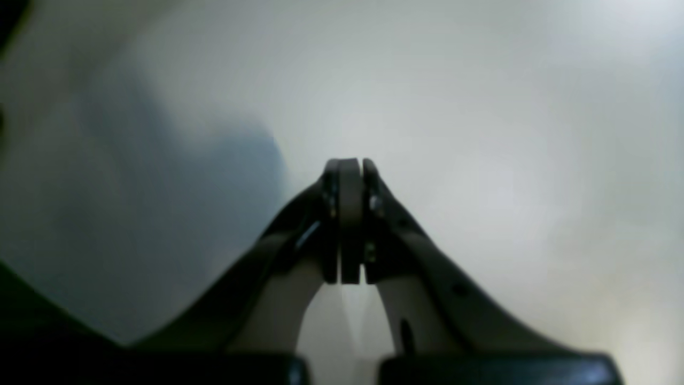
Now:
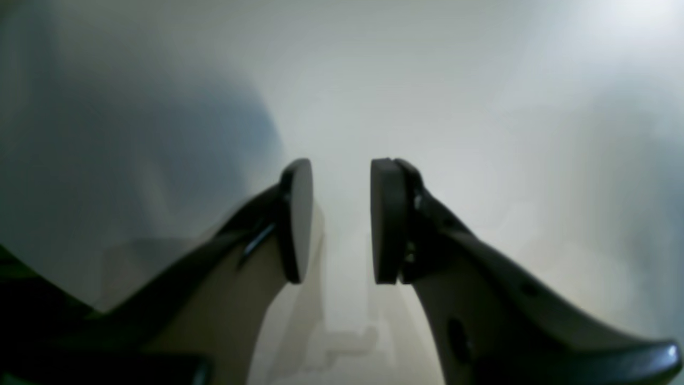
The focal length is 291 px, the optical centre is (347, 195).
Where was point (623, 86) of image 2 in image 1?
[622, 45]
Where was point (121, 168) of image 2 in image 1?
[141, 238]
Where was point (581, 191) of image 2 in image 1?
[593, 175]
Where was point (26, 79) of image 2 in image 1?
[72, 179]
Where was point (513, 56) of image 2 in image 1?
[479, 51]
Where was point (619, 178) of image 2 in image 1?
[641, 151]
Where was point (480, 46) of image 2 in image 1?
[440, 50]
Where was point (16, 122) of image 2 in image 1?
[68, 214]
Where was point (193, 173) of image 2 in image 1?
[194, 231]
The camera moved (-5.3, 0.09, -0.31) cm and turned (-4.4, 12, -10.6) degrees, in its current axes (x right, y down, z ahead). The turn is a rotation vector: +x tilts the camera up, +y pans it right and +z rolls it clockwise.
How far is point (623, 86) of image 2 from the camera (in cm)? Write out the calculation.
Match in image 1: (622, 45)
Lens distortion: small
With the camera's turn undone = (622, 45) rotated by (4.4, -12, 10.6) degrees = (552, 85)
Parallax in x = 552 - 623 = -71 px
Pixels from centre = 552 - 347 = 205 px
Depth = (focal length × move right - pixels from centre × move ahead) / parallax = (291 × (-5.3) - 205 × (-0.31)) / (-71) = (-1542.3 - (-63.55)) / (-71) = -1478.75 / (-71) = 20.8 cm
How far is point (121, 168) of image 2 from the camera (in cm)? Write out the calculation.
Match in image 1: (141, 238)
Lens distortion: small
With the camera's turn undone = (141, 238) rotated by (4.4, -12, 10.6) degrees = (30, 169)
Parallax in x = 30 - 121 = -91 px
Pixels from centre = 30 - 347 = -317 px
Depth = (focal length × move right - pixels from centre × move ahead) / parallax = (291 × (-5.3) - (-317) × (-0.31)) / (-91) = (-1542.3 - 98.27) / (-91) = -1640.57 / (-91) = 18.0 cm
